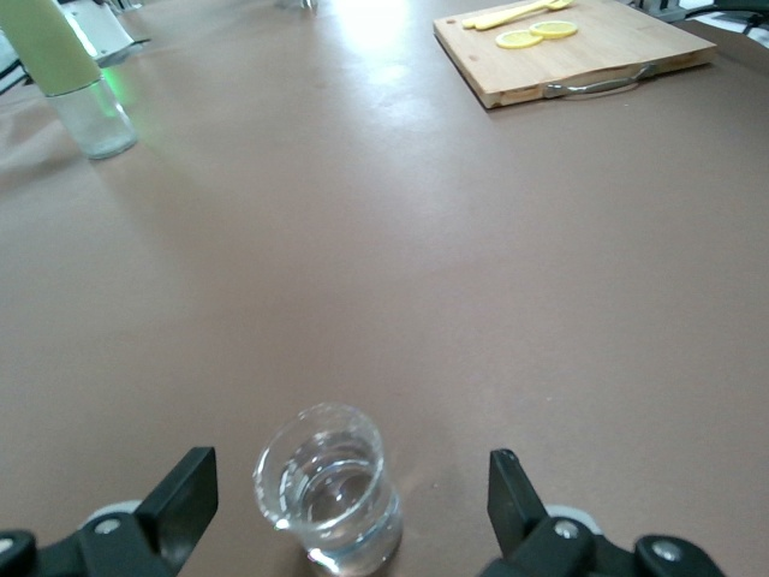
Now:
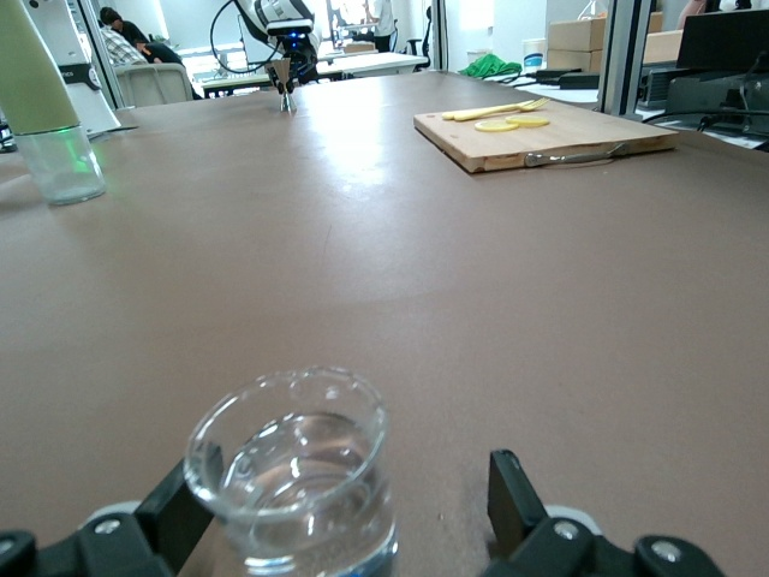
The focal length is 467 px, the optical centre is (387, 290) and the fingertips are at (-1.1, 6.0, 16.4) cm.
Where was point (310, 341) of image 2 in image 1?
[339, 324]
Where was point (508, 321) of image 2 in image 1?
[512, 302]
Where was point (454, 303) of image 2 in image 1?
[465, 281]
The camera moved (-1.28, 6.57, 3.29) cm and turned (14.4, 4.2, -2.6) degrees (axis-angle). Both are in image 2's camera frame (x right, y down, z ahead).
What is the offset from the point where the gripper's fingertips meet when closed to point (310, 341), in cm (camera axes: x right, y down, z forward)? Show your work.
Match in image 1: (339, 324)
Lens distortion: small
With the camera's turn undone = (339, 324) rotated by (-14.4, -4.2, 2.6) degrees = (296, 445)
Shift in y = 445 - 341 = 104 px
Pixels from centre = 445 - 290 = 155 px
Depth = (focal length × move down - pixels from centre × move ahead) / shift = (467 × 6.57 - 155 × 3.29) / 104 = (3068.19 - 509.95) / 104 = 2558.24 / 104 = 24.6 cm
Right of the camera = (x - centre x) × depth / focal length = (310 - 387) × 24.6 / 467 = -4.1 cm
Down from the camera = (y - centre y) × depth / focal length = (341 - 290) × 24.6 / 467 = 2.7 cm
From the fingertips = (right, down, depth) - fingertips = (-4.1, 2.7, 24.6) - (-1.1, 6.0, 16.4) = (-3.0, -3.3, 8.2) cm
Between the fingers? no
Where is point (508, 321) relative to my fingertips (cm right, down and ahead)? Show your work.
Match in image 1: (512, 302)
Lens distortion: small
With the camera's turn undone = (512, 302) rotated by (-14.4, -4.2, 2.6) degrees = (477, 427)
Shift in y = 427 - 321 = 106 px
Pixels from centre = 427 - 290 = 137 px
Depth = (focal length × move down - pixels from centre × move ahead) / shift = (467 × 6.57 - 137 × 3.29) / 106 = (3068.19 - 450.73) / 106 = 2617.46 / 106 = 24.7 cm
Right of the camera = (x - centre x) × depth / focal length = (508 - 387) × 24.7 / 467 = 6.4 cm
Down from the camera = (y - centre y) × depth / focal length = (321 - 290) × 24.7 / 467 = 1.6 cm
From the fingertips = (right, down, depth) - fingertips = (6.4, 1.6, 24.7) - (-1.1, 6.0, 16.4) = (7.5, -4.4, 8.3) cm
Between the fingers? no
